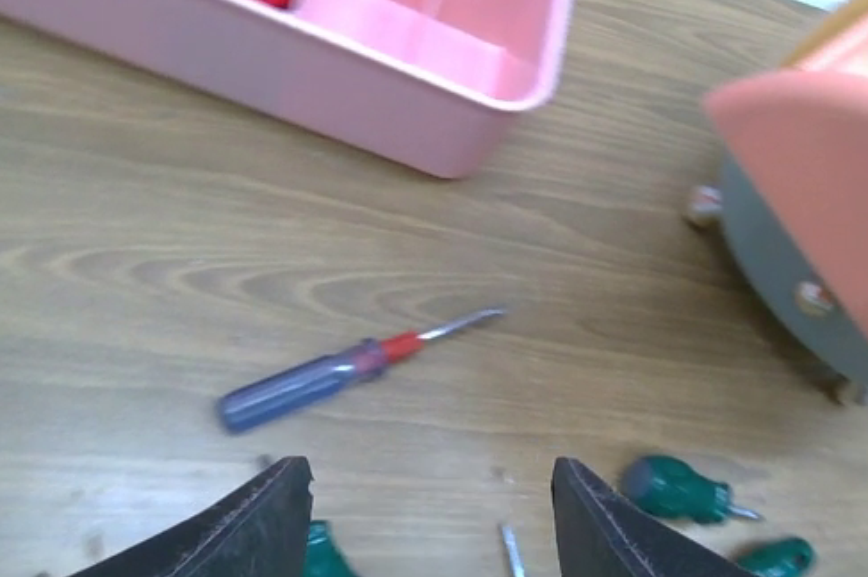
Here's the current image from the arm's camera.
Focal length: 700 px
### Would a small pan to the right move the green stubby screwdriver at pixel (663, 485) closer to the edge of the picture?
no

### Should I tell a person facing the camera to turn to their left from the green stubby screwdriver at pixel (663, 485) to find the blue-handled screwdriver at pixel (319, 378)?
no

